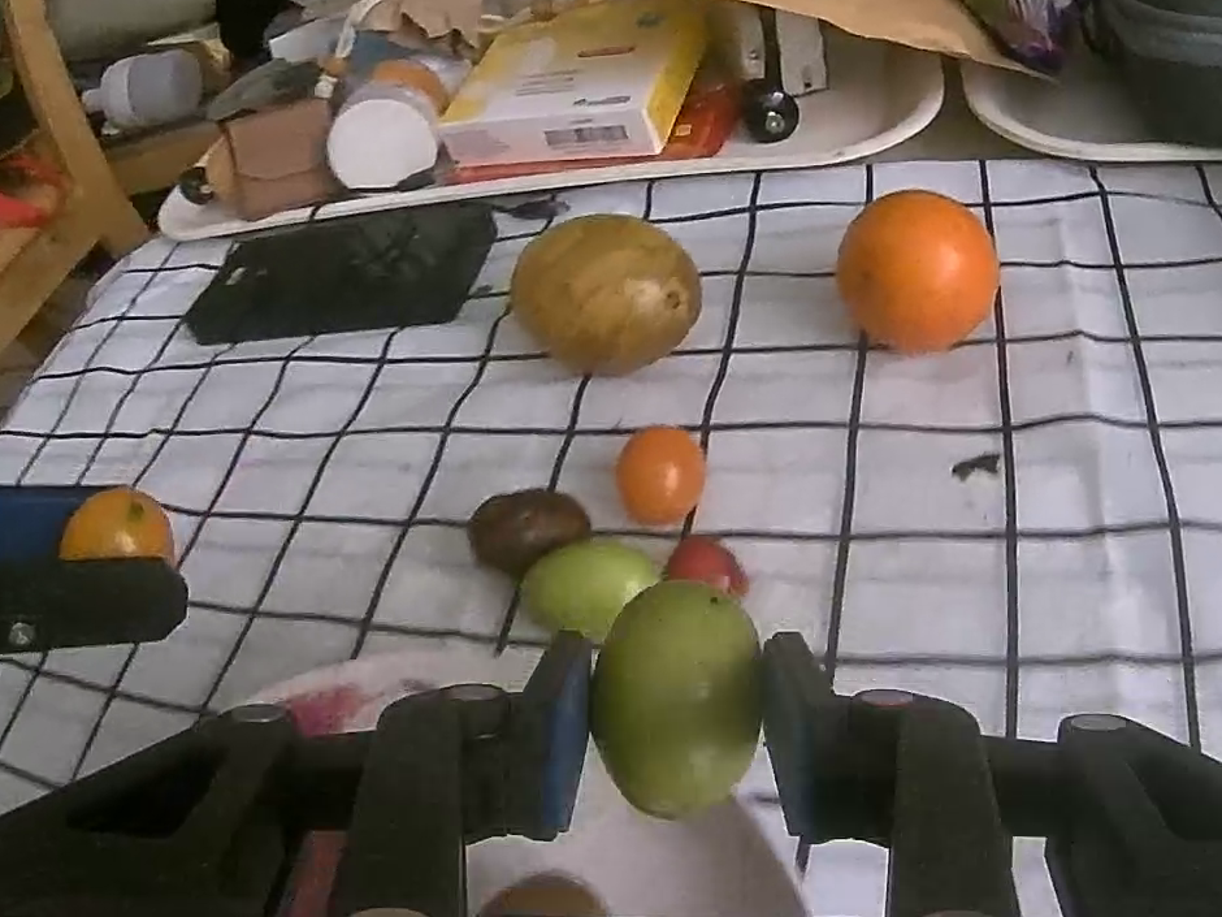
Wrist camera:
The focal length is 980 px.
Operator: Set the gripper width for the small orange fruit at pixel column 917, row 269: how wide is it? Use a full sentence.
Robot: Side to side, the width of the small orange fruit at pixel column 917, row 269 is about 50 millimetres.
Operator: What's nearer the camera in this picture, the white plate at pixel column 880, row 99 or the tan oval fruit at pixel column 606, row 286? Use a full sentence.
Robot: Looking at the white plate at pixel column 880, row 99 and the tan oval fruit at pixel column 606, row 286, what sits nearer the lens is the tan oval fruit.
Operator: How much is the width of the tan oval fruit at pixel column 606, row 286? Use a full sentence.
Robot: The span of the tan oval fruit at pixel column 606, row 286 from edge to edge is 54 millimetres.
